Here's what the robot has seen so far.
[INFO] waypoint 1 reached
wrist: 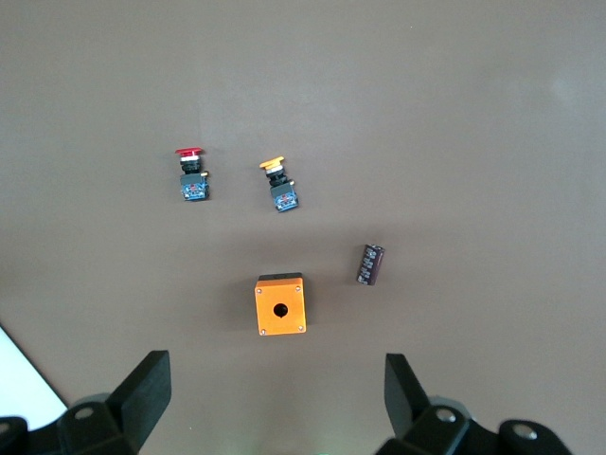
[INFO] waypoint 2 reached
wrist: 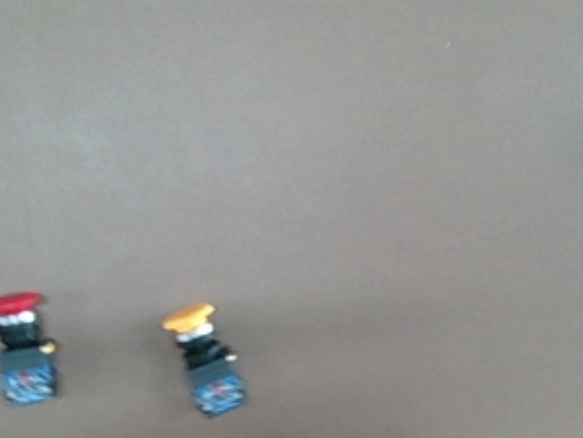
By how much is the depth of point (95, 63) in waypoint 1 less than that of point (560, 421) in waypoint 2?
8.9 cm

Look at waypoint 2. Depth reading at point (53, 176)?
55.7 cm

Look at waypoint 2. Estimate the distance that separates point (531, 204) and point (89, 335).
36.6 cm

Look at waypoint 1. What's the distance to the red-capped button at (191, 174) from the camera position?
55.1 cm

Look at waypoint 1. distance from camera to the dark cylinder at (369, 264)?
58.4 cm

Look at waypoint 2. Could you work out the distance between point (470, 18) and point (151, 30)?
24.6 cm

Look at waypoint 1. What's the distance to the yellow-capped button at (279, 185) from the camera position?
56.0 cm

